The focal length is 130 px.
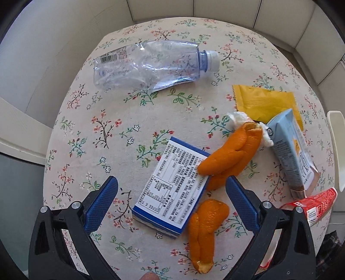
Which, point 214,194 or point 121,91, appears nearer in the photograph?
point 214,194

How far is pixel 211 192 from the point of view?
14.1cm

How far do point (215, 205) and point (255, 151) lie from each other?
0.225ft

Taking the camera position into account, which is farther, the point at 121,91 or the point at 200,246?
the point at 121,91

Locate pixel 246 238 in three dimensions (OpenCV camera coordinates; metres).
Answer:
(0.096, 0.127, 0.118)

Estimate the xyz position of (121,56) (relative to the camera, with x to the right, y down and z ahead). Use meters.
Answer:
(-0.072, -0.121, 0.153)

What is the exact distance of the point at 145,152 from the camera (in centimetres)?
15.9

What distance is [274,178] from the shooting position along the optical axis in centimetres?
13.6

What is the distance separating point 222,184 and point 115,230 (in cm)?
14.7

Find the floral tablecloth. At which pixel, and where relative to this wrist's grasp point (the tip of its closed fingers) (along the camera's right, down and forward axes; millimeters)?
(121, 133), offset (-68, -44, 37)

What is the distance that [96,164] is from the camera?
15.7 centimetres

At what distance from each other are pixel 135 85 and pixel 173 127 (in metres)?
0.088

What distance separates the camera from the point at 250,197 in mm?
73

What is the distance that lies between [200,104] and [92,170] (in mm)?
172

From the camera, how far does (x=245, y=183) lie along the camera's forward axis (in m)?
0.139

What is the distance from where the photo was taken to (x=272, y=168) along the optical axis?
0.140 metres

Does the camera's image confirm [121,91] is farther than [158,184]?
Yes

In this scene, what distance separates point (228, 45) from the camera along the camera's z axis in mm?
196
